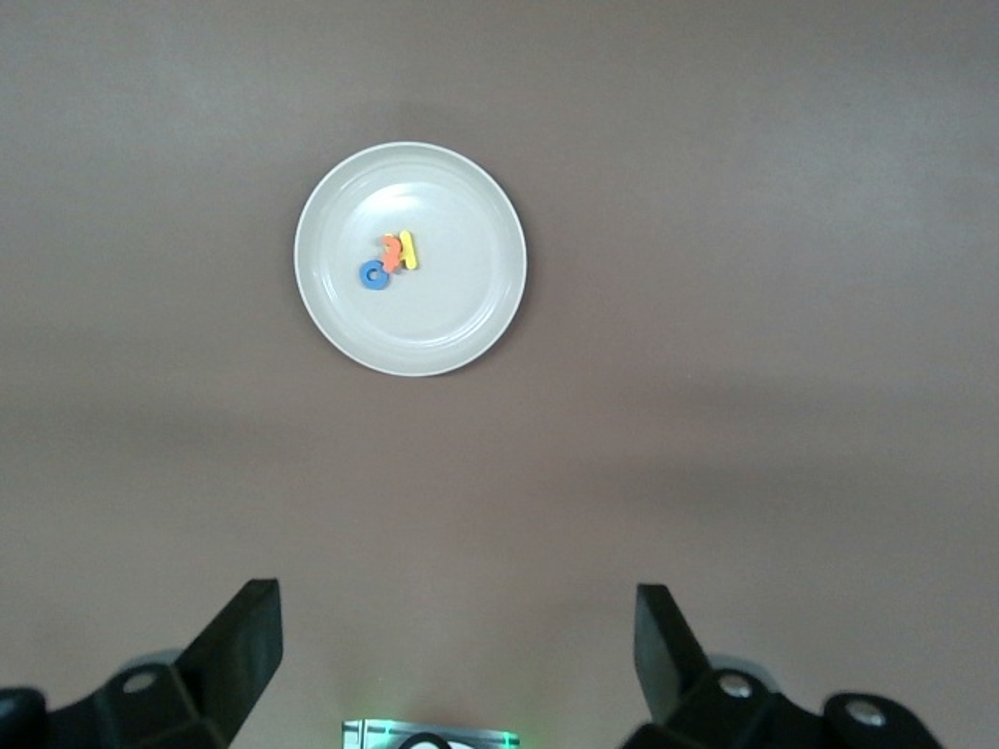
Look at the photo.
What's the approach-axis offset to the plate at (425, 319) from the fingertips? Still 39.6 cm.
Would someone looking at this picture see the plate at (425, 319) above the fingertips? Yes.
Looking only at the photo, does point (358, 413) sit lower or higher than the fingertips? In the photo, point (358, 413) appears higher than the fingertips.
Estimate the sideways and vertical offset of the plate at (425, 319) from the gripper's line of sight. Go 5.6 cm left and 6.7 cm up.
